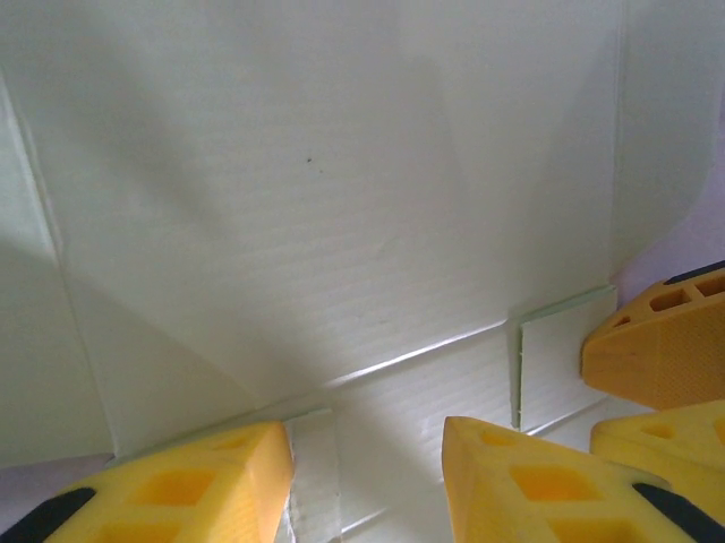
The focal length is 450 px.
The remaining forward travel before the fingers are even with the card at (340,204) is 0.02 metres.
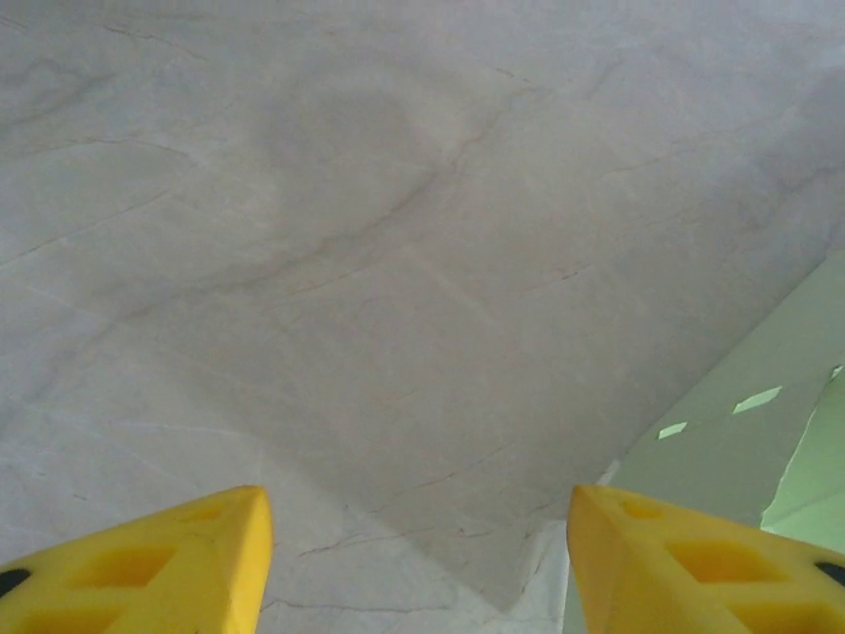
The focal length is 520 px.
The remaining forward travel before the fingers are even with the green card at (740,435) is 0.04 metres.
